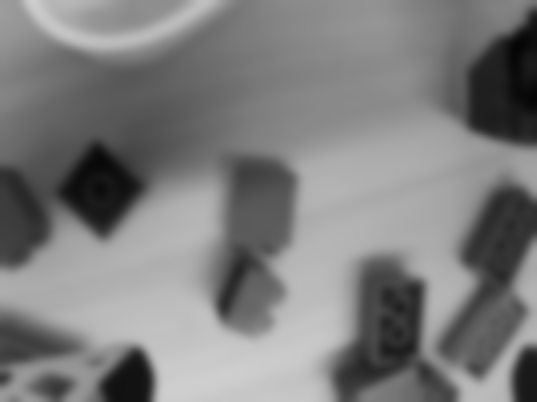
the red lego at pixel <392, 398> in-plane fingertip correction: 3.9 cm right and 12.3 cm down.
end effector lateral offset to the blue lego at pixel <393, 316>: 3.9 cm right.
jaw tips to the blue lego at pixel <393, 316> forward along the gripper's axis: 10.5 cm.
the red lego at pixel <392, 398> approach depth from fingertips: 7.2 cm.
